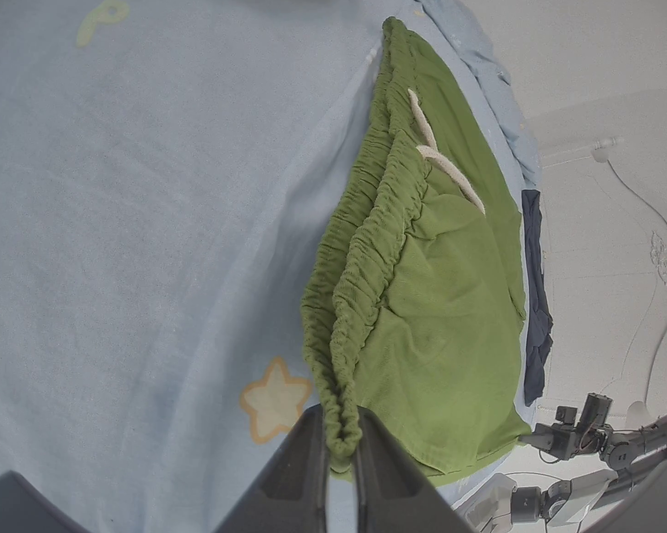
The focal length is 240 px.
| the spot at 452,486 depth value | 19.3 centimetres. |
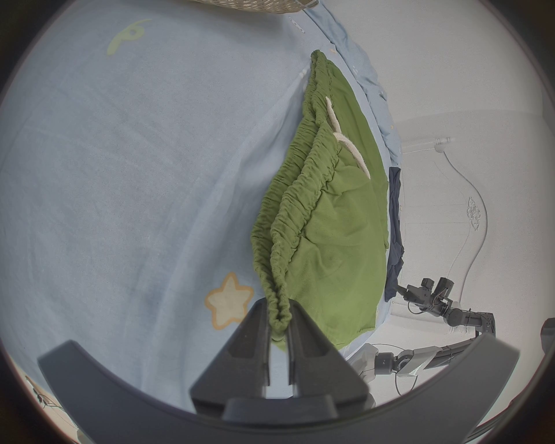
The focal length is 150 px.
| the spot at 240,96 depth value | 9.2 centimetres. |
